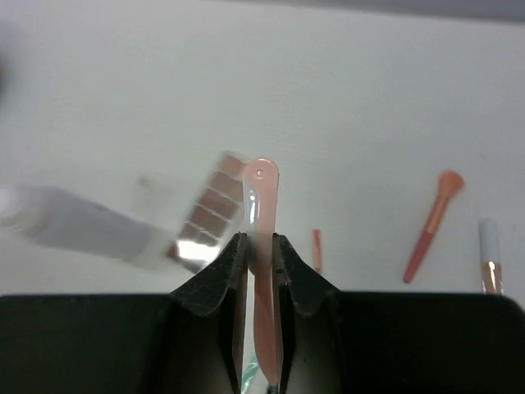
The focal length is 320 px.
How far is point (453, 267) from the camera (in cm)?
29.2
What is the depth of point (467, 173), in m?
0.314
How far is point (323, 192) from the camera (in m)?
0.328
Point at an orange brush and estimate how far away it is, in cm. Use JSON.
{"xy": [451, 182], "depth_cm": 30.9}
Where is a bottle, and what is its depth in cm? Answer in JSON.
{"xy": [52, 217], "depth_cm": 21.5}
